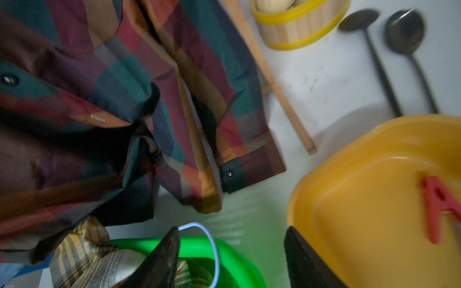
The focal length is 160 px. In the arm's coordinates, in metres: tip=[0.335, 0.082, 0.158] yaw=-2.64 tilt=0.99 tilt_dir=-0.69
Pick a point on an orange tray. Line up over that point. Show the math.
Orange tray: pixel (348, 199)
Where the gripper would land: (287, 227)
Offset right in the picture ≈ 0.074 m
Offset up in the picture ≈ 0.029 m
Picture right, in the arm's axes = (cos(yaw), sin(yaw)) = (cos(-2.64), sin(-2.64)) = (-0.877, -0.481)
Picture up, in the arm's axes = (-sin(yaw), cos(yaw)) = (0.481, -0.877)
Move = offset right × picture right + offset up × picture up = 0.074 × (-0.877, -0.481) + 0.029 × (0.481, -0.877) = (-0.051, -0.061) m
New position = tip + move = (0.335, 0.082) + (-0.051, -0.061) = (0.284, 0.021) m
Length of the move = √((-0.051)² + (-0.061)²) = 0.080 m
Lined up before the move (within 0.02 m)? 0.080 ≥ 0.02, so no
